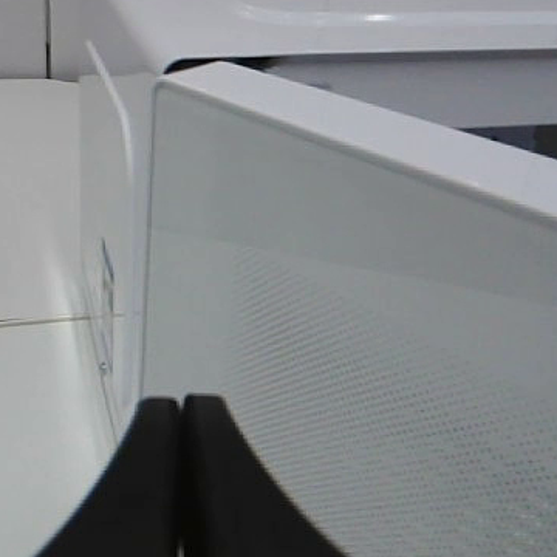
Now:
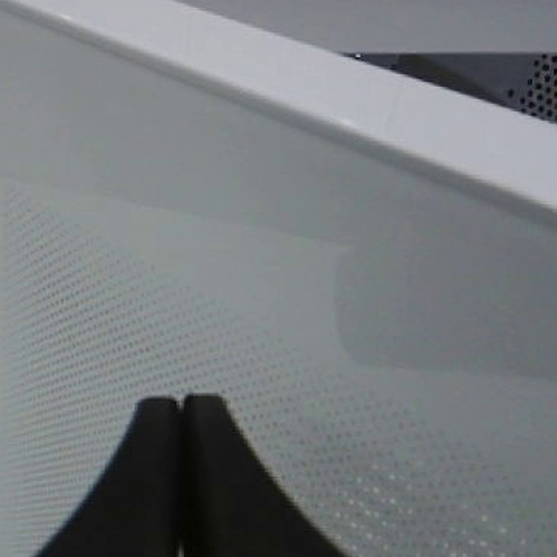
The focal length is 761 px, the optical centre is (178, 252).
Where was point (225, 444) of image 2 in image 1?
on the gripper
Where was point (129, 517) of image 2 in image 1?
on the gripper
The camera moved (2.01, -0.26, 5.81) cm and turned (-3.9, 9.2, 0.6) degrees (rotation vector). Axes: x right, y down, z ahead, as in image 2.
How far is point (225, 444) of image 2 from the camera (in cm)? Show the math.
Match in image 1: it moves with the camera, so can't triangulate
Estimated depth ≈ 9.9 cm
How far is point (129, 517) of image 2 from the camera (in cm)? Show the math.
Match in image 1: it moves with the camera, so can't triangulate
Estimated depth ≈ 8.2 cm
